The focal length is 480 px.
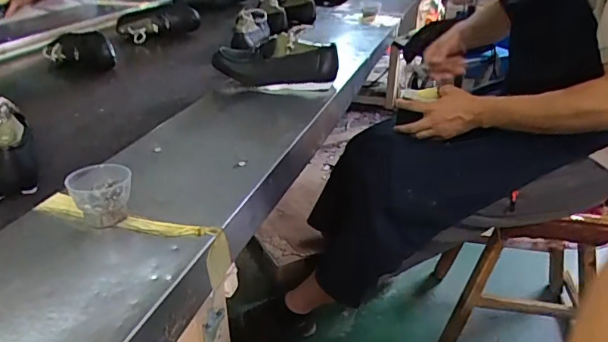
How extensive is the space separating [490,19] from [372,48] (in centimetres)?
32.7

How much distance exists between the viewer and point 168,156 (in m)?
0.671

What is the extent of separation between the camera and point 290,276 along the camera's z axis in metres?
1.377

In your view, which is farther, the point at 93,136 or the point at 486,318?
the point at 486,318

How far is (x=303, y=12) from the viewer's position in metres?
1.522

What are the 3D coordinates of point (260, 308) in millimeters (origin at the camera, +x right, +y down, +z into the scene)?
(-112, 353, 1229)

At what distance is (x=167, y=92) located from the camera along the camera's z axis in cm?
98.3

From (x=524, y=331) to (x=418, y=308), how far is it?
0.270 meters

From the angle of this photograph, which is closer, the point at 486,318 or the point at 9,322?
the point at 9,322

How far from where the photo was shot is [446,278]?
4.577 ft

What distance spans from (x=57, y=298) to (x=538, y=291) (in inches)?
56.97

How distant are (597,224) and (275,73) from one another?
71.3 cm

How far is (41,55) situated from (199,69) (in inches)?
16.41

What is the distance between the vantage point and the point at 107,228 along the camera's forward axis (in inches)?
19.90

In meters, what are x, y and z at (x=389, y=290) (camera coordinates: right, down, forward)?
(0.249, 0.348, 1.386)

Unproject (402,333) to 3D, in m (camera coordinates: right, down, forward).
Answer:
(0.267, 0.439, 1.292)

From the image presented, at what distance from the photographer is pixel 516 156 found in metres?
0.879

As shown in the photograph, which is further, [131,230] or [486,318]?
[486,318]

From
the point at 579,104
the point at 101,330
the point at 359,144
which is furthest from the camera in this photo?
the point at 359,144

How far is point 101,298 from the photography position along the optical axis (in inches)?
16.44

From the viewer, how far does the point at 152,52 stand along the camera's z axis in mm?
1368

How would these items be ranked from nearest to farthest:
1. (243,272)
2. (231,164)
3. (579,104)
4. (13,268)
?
(13,268) → (231,164) → (579,104) → (243,272)

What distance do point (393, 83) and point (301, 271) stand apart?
1544mm
